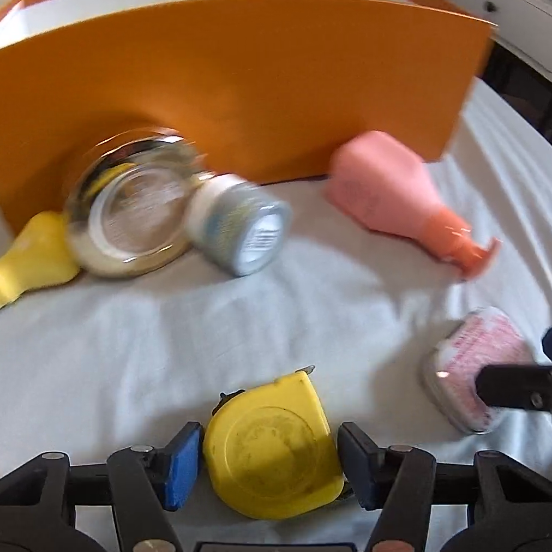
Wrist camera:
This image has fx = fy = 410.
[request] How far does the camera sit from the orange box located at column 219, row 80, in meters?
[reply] It's roughly 0.163 meters from the lens.
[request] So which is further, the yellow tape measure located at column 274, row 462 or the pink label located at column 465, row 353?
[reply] The pink label sits farther back.
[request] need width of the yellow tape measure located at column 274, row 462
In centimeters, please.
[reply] Looks like 4.4 centimeters.
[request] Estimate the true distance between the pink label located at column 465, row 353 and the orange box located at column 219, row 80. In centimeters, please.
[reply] Best guess: 17.0 centimeters.
